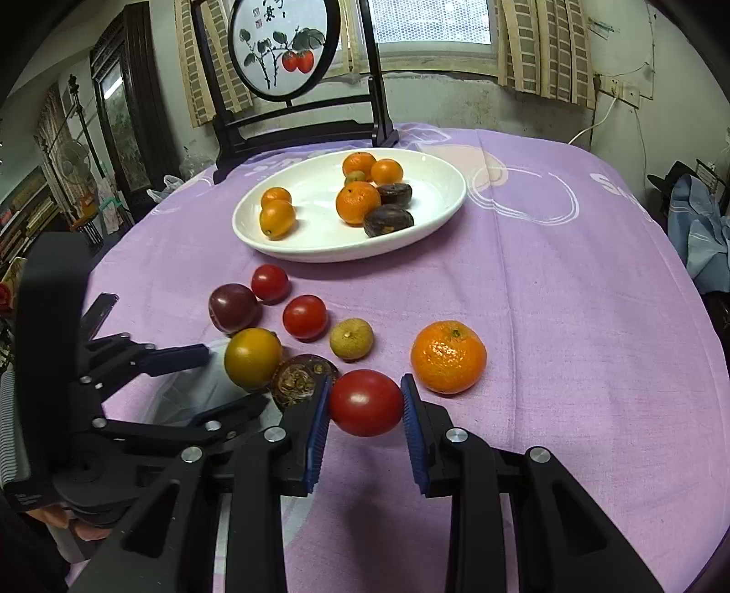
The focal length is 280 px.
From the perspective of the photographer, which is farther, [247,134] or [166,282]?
[247,134]

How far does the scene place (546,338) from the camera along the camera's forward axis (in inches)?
6.36

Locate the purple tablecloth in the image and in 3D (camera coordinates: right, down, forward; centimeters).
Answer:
(570,319), at (14.8, 0.6, 16.5)

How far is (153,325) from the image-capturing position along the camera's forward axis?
22.4 cm

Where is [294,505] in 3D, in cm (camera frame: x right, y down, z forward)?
(-3.9, 10.4, 12.1)

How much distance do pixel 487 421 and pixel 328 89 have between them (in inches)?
46.80

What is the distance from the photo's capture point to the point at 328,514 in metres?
0.12

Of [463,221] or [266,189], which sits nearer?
[463,221]

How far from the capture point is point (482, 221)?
0.25 m

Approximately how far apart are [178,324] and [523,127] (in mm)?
1139

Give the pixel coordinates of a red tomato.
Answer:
[365,403]

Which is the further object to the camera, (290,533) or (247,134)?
(247,134)

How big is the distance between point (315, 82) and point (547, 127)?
0.88m

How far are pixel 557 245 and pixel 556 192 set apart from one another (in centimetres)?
11.9

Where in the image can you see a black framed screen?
[284,47]

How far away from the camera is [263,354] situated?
0.518 feet

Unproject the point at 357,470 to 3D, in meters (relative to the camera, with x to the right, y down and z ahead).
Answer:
(-0.005, 0.084, 0.132)

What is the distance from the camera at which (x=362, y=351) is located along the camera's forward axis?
16.7 cm

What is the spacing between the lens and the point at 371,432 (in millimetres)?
103

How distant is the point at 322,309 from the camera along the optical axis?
186 millimetres
